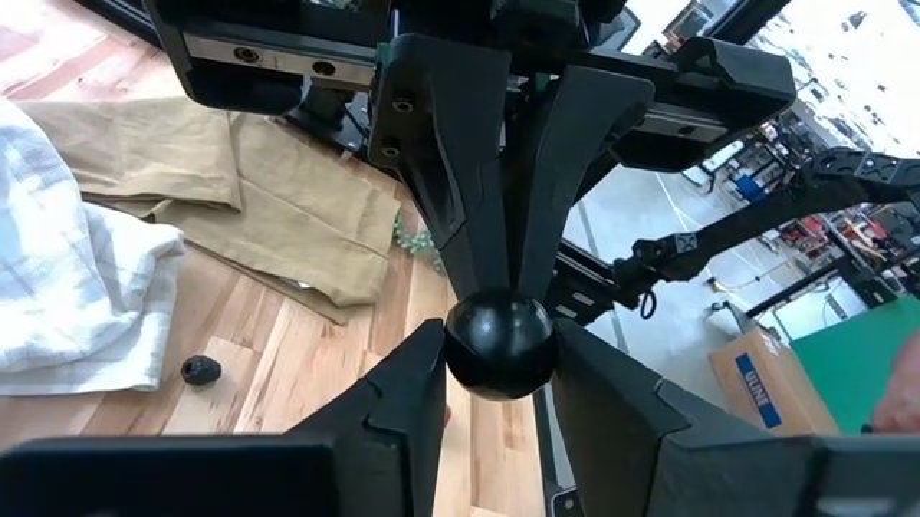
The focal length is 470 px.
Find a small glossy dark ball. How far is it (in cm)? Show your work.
Position in the image: (499, 342)
Opposite edges: (500, 287), (500, 399)
Size in pixels = 399 - 287 = 112 px
True size ~ 2.4 cm
Depth = focal length * true size / size in pixels = 470 * 2.4 / 112 = 10.1 cm
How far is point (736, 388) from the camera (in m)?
3.26
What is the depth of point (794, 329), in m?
3.88
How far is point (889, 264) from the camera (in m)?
3.39
